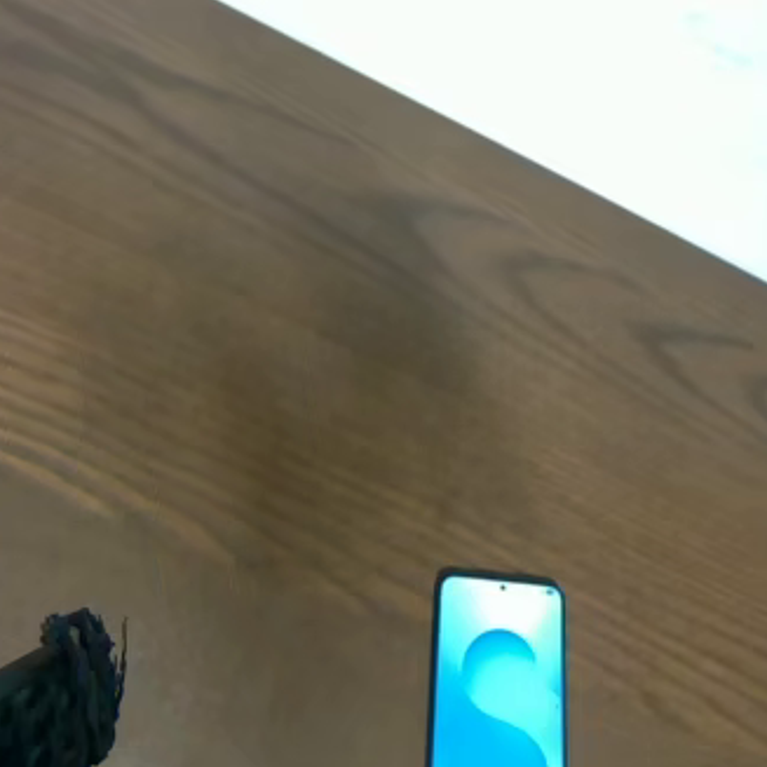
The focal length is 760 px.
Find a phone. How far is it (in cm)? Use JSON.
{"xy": [496, 697], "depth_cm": 40.0}
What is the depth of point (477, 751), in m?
0.386
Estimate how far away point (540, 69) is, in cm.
50.1
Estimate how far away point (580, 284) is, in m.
0.537
